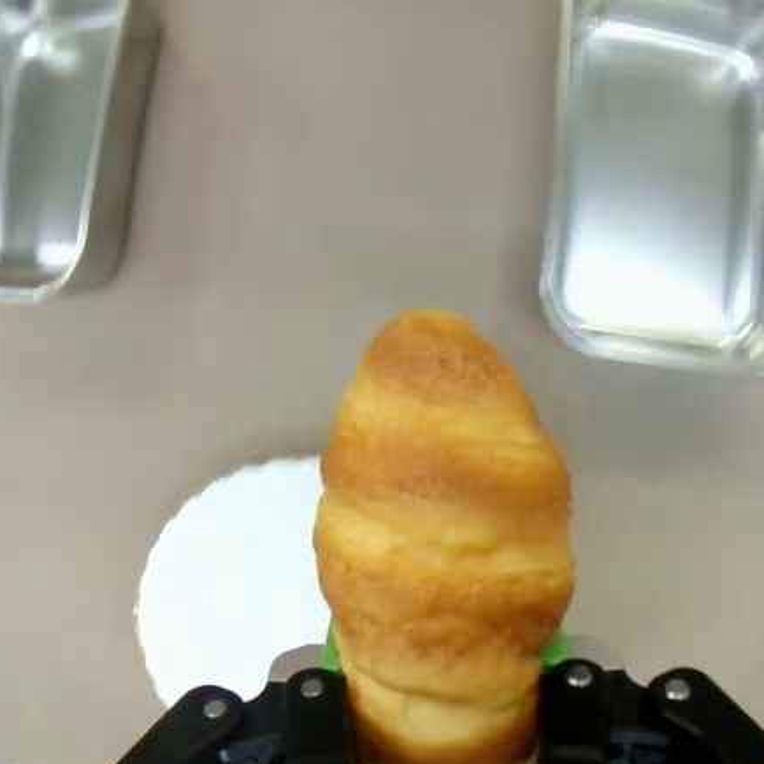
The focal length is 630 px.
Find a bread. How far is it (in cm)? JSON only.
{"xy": [446, 529], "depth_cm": 10.3}
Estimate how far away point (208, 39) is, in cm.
29.3
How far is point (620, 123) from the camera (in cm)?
28.3
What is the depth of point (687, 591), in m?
0.32
